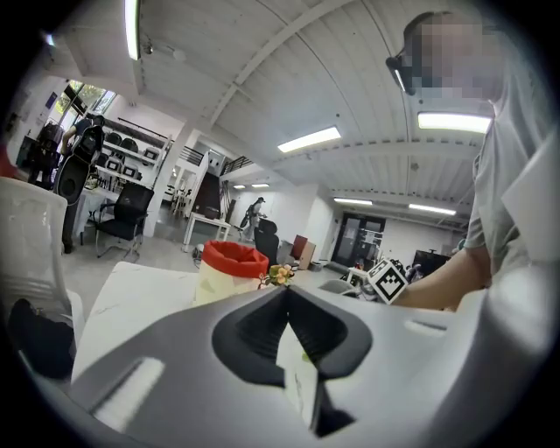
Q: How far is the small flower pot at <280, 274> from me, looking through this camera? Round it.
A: approx. 0.5 m
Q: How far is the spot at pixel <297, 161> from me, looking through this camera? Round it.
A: approx. 3.1 m
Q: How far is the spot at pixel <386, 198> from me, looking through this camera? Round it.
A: approx. 3.2 m
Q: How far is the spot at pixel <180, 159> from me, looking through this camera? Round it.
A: approx. 6.1 m
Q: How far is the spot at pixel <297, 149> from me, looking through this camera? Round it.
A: approx. 2.8 m
